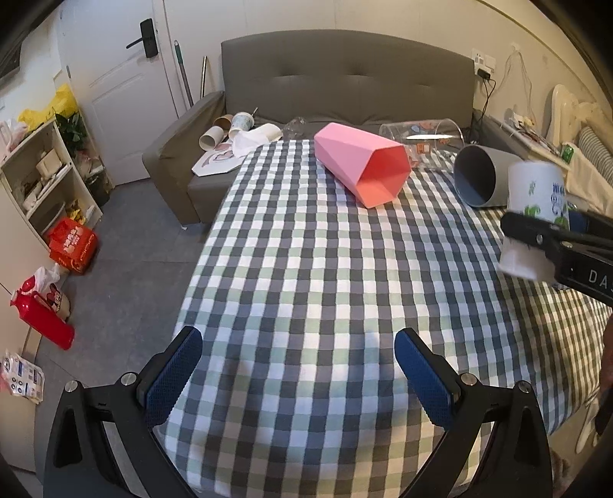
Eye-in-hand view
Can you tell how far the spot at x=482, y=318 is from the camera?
134 mm.
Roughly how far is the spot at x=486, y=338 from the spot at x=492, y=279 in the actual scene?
59 mm.
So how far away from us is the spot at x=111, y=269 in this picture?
874 mm.
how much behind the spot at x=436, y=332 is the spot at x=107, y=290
670 mm.
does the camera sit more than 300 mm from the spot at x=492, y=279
No.
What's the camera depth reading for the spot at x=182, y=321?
150 mm.
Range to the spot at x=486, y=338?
124 mm.
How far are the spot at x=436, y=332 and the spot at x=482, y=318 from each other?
46 mm.
